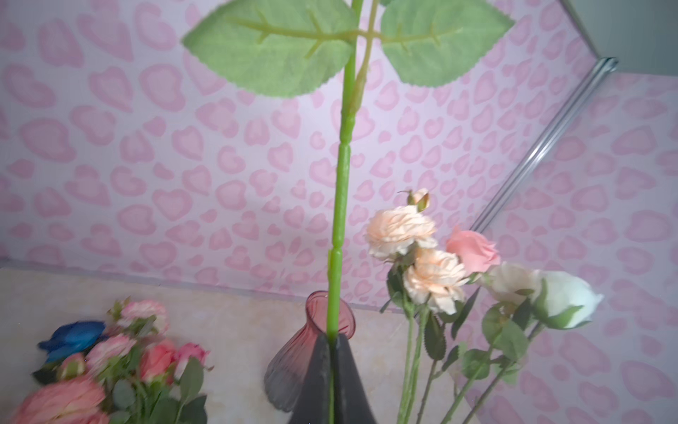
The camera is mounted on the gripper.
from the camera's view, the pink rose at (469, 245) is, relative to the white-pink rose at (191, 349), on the right.
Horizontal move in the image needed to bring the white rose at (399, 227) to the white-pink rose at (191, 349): left.
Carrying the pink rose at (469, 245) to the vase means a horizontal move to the left in the frame.
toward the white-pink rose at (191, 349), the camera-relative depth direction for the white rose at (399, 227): farther
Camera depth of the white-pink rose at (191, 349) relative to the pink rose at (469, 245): farther.
